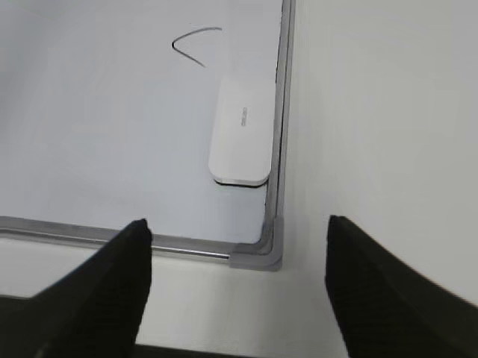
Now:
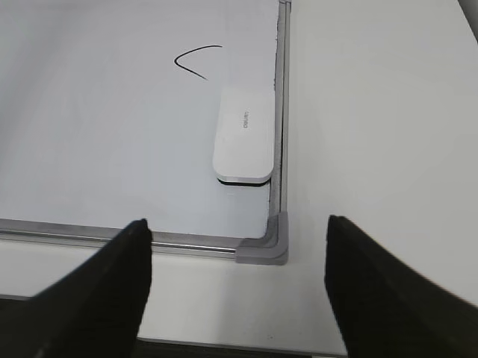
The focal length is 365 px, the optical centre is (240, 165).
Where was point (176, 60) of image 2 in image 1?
[174, 44]
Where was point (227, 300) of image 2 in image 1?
[219, 306]
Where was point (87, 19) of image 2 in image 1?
out of view
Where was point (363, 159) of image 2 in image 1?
[365, 160]
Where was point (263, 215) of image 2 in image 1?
[258, 219]
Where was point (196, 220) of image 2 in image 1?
[191, 222]
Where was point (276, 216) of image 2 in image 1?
[272, 221]
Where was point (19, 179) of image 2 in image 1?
[10, 173]
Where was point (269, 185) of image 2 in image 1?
[266, 187]
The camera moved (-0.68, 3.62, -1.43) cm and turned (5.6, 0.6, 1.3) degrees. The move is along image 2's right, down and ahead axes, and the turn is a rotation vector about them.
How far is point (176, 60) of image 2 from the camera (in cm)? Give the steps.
Match in image 1: (174, 44)
Lens distortion: small
Without the rotation = (174, 44) rotated by (-5.6, -0.6, -1.3) degrees = (170, 84)
Shift in y = 84 - 60 = 24 px
Pixels from centre = 84 - 165 = -81 px
Depth = (focal length × move down - pixels from centre × move ahead) / shift = (365 × 3.62 - (-81) × (-1.43)) / 24 = (1321.3 - 115.83) / 24 = 1205.47 / 24 = 50.2 cm
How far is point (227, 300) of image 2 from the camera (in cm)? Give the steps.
Match in image 1: (219, 306)
Lens distortion: small
Without the rotation = (219, 306) rotated by (-5.6, -0.6, -1.3) degrees = (218, 349)
Shift in y = 349 - 300 = 49 px
Pixels from centre = 349 - 165 = 184 px
Depth = (focal length × move down - pixels from centre × move ahead) / shift = (365 × 3.62 - 184 × (-1.43)) / 49 = (1321.3 - (-263.12)) / 49 = 1584.42 / 49 = 32.3 cm
